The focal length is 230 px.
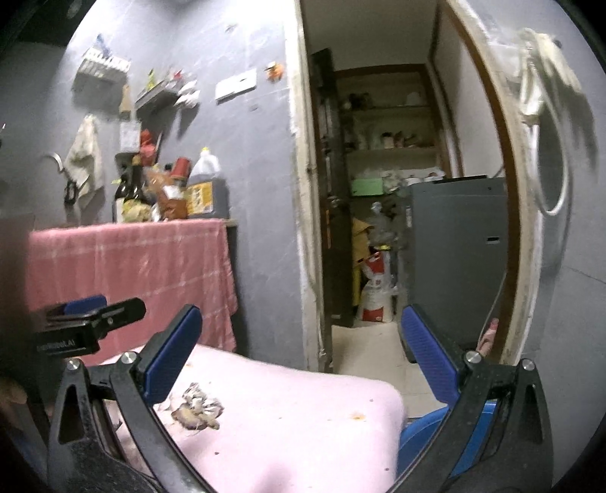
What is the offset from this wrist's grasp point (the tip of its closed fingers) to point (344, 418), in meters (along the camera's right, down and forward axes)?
(0.050, 0.161, 0.071)

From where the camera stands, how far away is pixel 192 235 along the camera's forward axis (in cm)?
54.1

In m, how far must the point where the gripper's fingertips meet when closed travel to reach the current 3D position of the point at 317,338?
0.635

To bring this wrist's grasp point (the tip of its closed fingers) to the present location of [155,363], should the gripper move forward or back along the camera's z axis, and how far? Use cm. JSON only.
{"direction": "back", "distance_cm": 6.7}

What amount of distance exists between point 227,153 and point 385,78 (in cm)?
179.0

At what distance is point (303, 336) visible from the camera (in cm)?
70.6

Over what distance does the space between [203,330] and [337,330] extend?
3.514 ft

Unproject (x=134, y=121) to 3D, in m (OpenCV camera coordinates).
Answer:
(-0.721, -0.524, 0.730)

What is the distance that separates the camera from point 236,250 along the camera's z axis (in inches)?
29.40

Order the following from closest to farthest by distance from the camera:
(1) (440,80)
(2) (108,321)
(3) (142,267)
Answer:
(2) (108,321) → (3) (142,267) → (1) (440,80)

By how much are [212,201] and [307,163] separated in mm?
309

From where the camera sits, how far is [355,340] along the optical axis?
127.2 cm

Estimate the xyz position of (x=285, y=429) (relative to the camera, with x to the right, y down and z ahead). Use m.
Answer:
(-0.014, 0.205, 0.193)

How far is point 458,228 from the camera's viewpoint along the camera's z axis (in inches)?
32.14

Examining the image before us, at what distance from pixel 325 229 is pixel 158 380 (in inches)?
28.65

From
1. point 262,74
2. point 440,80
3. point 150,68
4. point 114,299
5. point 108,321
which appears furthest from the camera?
point 440,80

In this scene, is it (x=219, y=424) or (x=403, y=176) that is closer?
(x=219, y=424)

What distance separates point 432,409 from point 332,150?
150.1 centimetres

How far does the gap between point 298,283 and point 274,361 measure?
12.49 inches

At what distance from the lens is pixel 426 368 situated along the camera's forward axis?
2.97 inches

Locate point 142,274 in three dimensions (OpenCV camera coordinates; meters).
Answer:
(-0.322, 0.068, 0.400)

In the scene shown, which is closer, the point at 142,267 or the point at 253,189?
the point at 142,267

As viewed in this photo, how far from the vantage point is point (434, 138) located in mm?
1526

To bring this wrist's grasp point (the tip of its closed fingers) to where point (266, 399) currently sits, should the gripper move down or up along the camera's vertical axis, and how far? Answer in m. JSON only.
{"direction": "down", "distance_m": 0.168}

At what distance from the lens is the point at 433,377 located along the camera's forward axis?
2.69 inches

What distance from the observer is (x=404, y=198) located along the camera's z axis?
3.400 ft

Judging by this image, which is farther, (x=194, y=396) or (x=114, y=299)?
(x=114, y=299)
